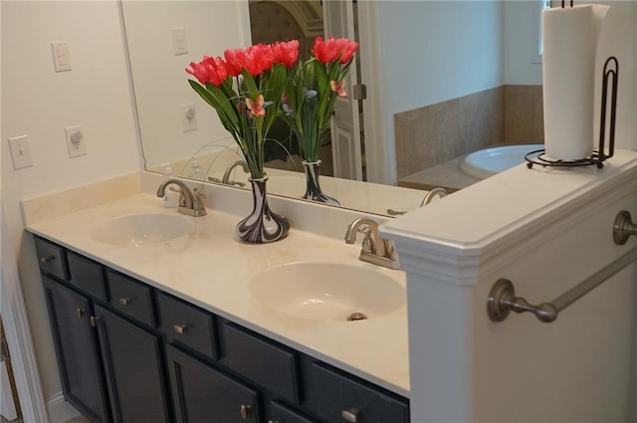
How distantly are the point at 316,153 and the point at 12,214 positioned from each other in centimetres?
118

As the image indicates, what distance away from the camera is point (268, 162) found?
211cm

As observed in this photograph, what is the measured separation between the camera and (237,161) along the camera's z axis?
2.34 meters

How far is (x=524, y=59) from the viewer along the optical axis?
160cm

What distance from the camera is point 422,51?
177 centimetres

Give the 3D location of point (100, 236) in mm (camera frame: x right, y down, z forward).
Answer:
(-782, 89, 2395)

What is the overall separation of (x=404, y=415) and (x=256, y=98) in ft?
3.42

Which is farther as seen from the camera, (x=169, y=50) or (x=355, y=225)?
(x=169, y=50)

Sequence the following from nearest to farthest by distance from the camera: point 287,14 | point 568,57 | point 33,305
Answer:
point 568,57
point 287,14
point 33,305

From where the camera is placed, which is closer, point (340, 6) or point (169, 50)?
point (340, 6)

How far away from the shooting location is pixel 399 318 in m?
1.44

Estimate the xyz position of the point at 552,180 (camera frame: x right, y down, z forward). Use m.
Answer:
(0.44, -0.06, 1.24)

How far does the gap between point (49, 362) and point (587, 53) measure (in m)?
2.26

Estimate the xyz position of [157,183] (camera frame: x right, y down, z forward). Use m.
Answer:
(-0.65, -0.11, 2.69)

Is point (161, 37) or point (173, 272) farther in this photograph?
point (161, 37)

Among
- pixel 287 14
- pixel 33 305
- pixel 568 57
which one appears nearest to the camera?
pixel 568 57

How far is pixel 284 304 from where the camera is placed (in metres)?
1.79

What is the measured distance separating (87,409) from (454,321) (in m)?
1.91

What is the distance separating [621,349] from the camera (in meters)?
1.45

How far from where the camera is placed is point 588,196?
1187mm

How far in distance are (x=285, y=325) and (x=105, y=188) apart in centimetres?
148

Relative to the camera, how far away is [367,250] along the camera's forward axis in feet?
5.88

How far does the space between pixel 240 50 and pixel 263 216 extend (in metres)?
0.51
